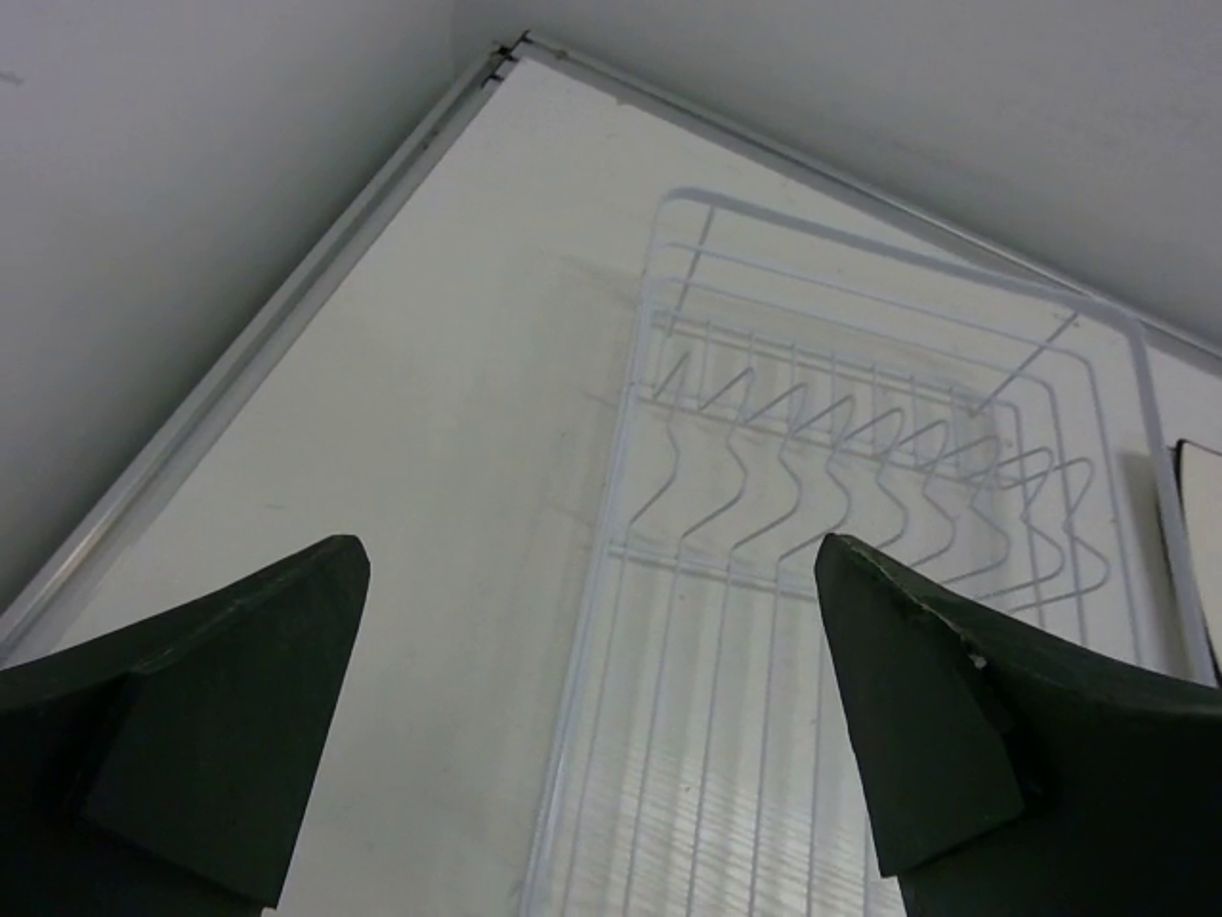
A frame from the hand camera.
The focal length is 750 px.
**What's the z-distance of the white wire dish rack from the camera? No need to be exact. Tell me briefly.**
In camera coordinates, the white wire dish rack has a depth of 512 mm.

